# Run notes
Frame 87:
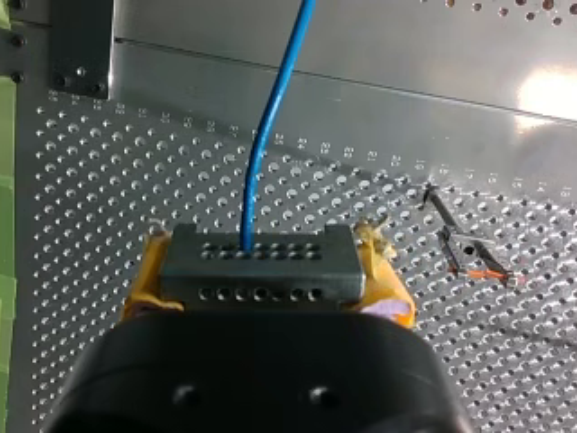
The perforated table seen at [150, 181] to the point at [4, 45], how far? ~165 mm
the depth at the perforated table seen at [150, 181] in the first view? ~487 mm
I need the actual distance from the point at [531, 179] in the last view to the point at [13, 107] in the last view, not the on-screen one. ~456 mm
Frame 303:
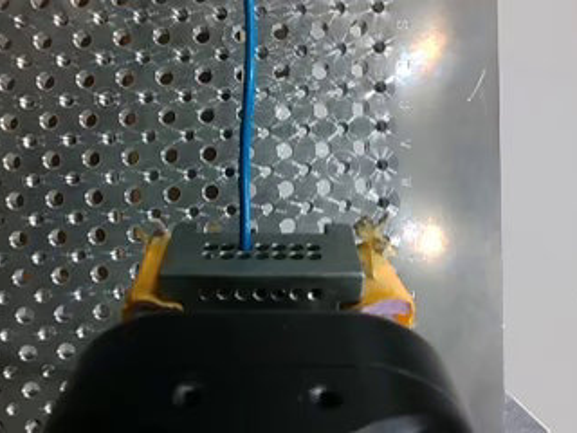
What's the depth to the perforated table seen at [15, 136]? ~283 mm
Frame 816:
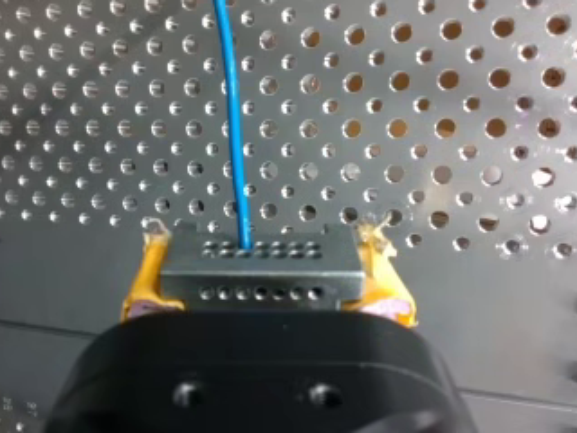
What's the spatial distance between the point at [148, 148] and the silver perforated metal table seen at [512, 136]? ~176 mm
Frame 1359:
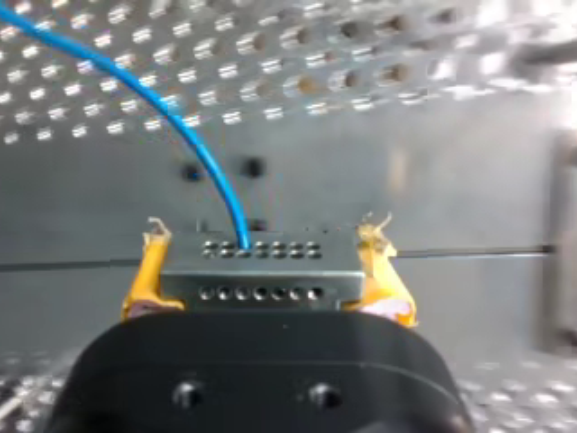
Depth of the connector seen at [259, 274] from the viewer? ~109 mm
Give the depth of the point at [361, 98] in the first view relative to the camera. ~464 mm
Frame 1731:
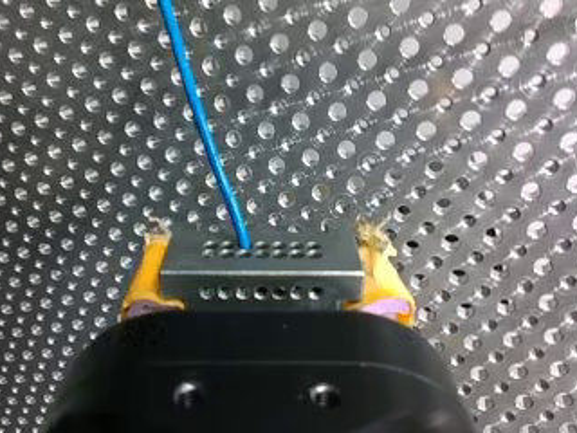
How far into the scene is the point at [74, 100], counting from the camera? ~324 mm
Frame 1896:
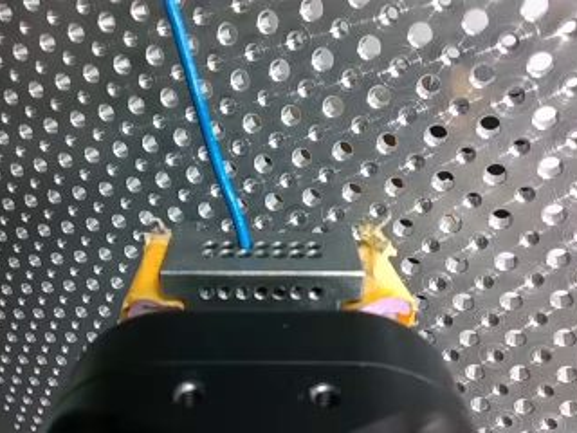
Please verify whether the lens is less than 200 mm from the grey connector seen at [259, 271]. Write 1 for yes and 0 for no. 1
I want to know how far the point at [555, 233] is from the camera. ~230 mm
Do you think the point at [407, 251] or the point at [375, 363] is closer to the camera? The point at [375, 363]
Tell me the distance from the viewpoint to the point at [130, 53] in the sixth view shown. ~263 mm
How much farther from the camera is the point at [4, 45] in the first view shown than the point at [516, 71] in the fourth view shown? 230 mm
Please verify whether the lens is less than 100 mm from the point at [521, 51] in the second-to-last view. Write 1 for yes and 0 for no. 0
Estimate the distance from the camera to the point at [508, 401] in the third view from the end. ~259 mm
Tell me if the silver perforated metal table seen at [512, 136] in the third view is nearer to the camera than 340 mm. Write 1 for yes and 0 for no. 1
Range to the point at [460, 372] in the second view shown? ~309 mm
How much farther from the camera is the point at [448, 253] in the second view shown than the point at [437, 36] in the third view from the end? 74 mm
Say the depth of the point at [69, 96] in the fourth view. ~268 mm
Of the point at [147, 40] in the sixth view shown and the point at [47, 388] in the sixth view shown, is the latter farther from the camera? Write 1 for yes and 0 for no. 1
